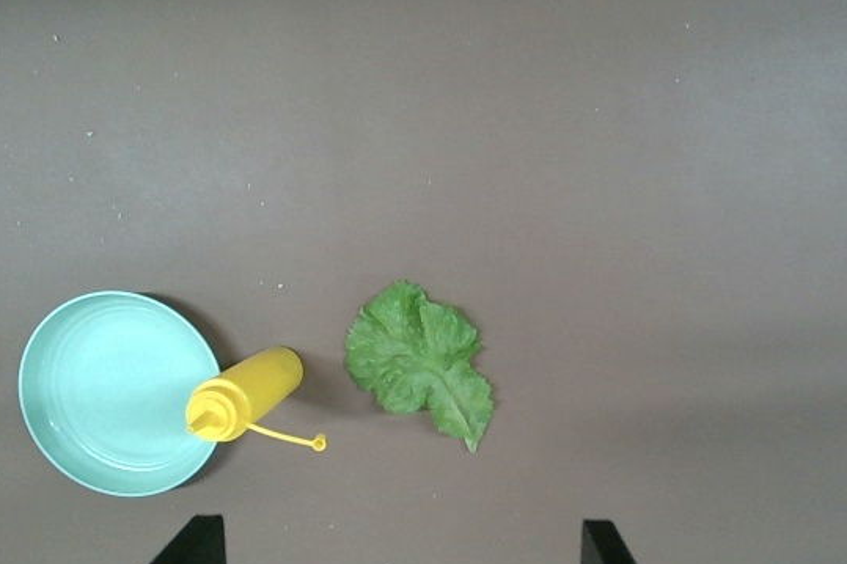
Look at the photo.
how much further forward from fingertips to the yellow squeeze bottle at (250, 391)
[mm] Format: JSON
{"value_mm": 289}
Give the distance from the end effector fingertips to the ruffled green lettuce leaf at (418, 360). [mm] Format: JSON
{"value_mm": 395}
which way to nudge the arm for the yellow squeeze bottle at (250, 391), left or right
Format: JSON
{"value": "left"}
